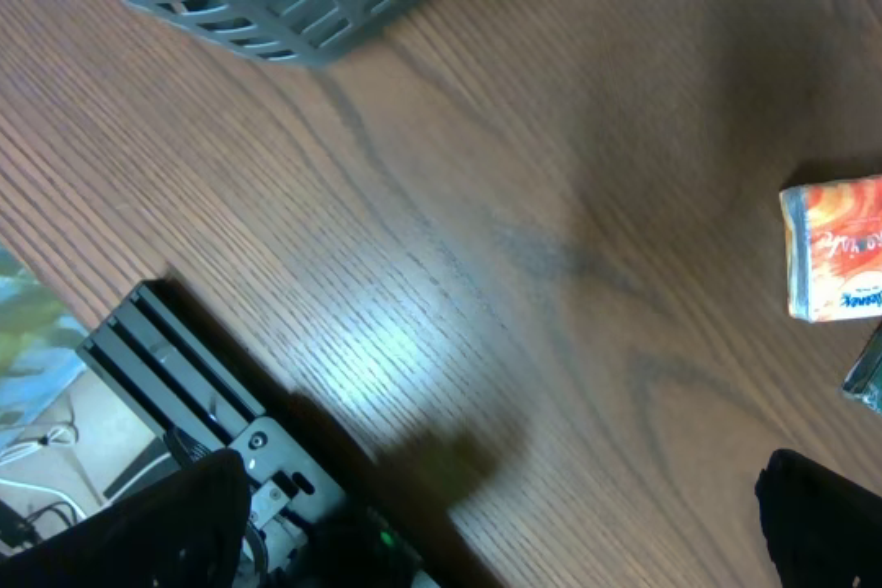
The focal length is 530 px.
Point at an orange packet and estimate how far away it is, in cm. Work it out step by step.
Location: (841, 213)
Edge pixels: (838, 182), (849, 317)
Size in pixels = √((849 - 838)² + (317 - 182)²) = 135 px
Actual size ≈ 7.1 cm
Depth = focal length · actual size / size in pixels = 530 · 7.1 / 135 = 27.9 cm
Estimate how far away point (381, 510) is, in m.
0.33
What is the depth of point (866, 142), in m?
0.30
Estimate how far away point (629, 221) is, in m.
0.31
